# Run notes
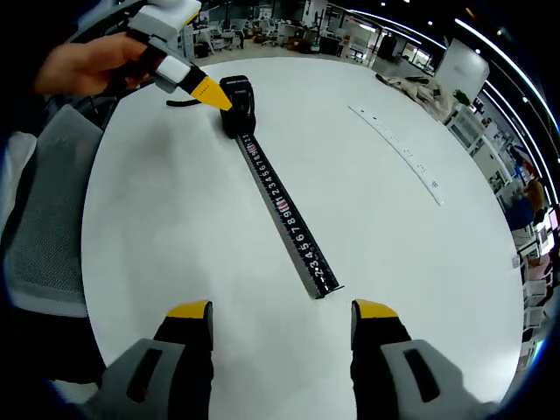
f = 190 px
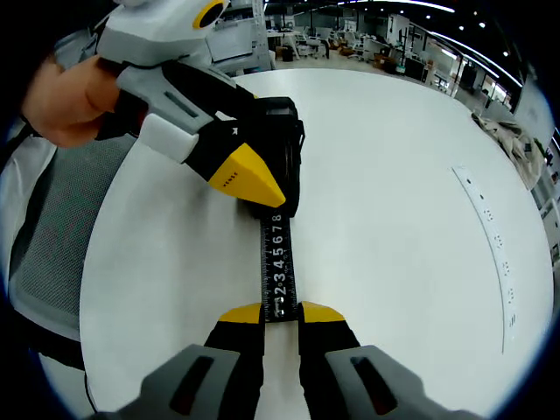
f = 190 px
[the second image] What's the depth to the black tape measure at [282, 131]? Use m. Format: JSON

{"answer_m": 0.110}

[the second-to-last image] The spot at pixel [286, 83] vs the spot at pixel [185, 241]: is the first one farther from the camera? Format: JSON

{"answer": true}

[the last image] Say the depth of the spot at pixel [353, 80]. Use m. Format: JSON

{"answer_m": 0.360}

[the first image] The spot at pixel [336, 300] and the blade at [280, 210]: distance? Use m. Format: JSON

{"answer_m": 0.112}

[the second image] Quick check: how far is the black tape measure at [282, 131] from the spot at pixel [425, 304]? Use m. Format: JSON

{"answer_m": 0.178}

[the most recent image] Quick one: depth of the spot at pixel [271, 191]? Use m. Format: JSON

{"answer_m": 0.111}

